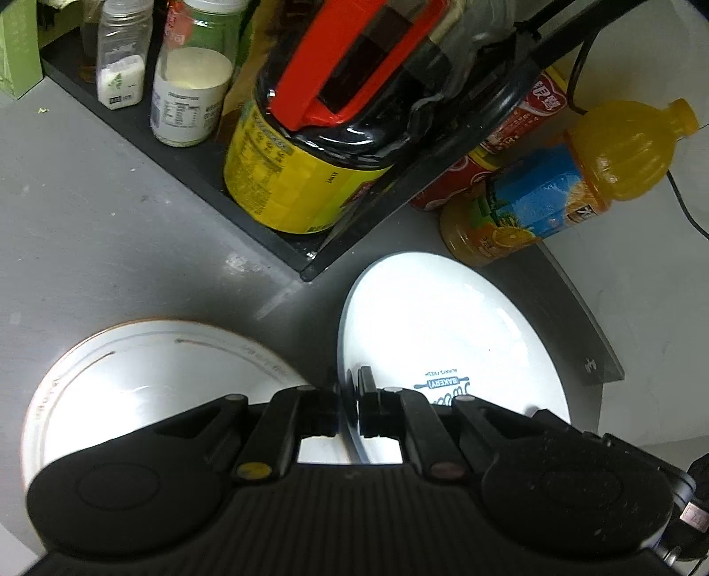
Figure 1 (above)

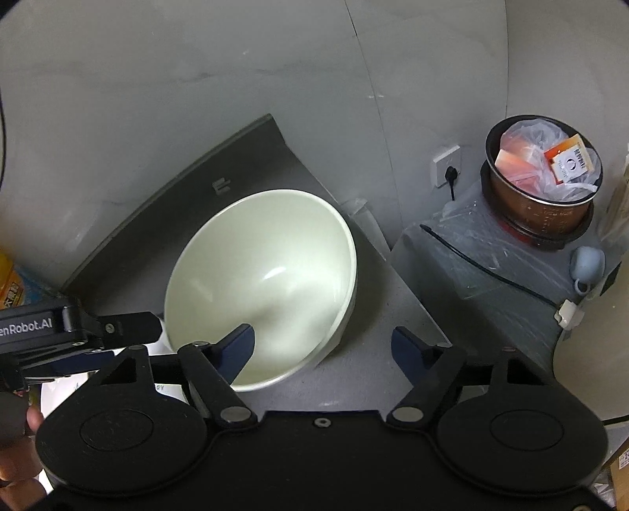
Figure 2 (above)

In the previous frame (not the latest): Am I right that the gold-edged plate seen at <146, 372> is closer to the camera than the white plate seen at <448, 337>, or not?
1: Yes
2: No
1
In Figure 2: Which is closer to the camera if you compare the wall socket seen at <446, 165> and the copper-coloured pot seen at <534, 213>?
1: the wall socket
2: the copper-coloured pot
2
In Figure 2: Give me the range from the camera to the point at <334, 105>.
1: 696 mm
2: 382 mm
2
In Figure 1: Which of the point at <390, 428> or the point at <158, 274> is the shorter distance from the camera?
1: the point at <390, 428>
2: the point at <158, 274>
1
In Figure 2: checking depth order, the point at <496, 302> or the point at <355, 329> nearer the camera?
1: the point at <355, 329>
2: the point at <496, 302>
1
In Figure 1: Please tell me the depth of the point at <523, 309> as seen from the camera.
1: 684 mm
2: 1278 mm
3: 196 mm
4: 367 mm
4
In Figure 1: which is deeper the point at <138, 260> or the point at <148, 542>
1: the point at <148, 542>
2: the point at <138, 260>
2
